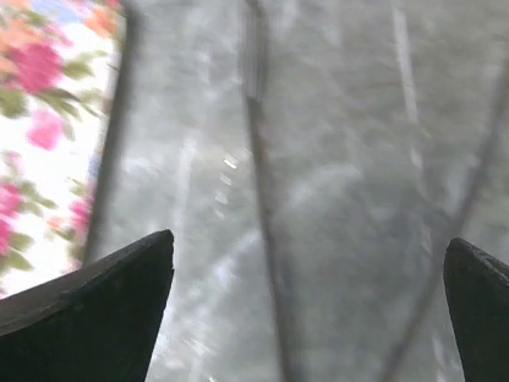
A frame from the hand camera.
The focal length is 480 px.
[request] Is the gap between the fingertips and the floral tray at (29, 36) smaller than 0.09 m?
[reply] Nope
